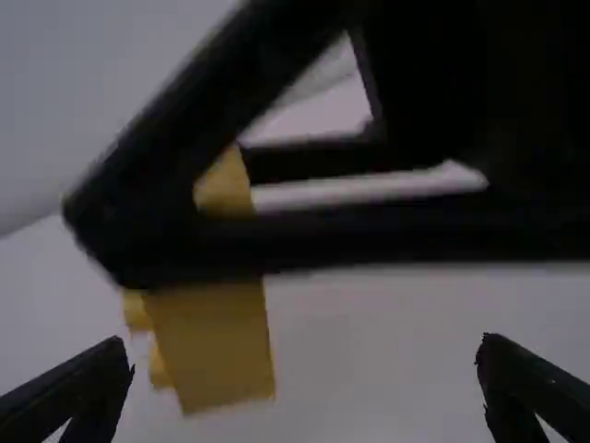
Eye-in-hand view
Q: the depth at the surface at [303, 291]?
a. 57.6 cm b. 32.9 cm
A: b.
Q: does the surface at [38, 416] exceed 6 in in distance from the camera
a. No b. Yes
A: a.
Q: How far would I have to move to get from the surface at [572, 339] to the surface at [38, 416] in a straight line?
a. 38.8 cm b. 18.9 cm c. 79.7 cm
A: a.
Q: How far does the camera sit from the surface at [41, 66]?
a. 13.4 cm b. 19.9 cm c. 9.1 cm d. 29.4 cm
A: d.
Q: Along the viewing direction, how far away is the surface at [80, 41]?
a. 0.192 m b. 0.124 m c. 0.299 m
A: c.
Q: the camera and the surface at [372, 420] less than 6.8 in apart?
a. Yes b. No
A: b.
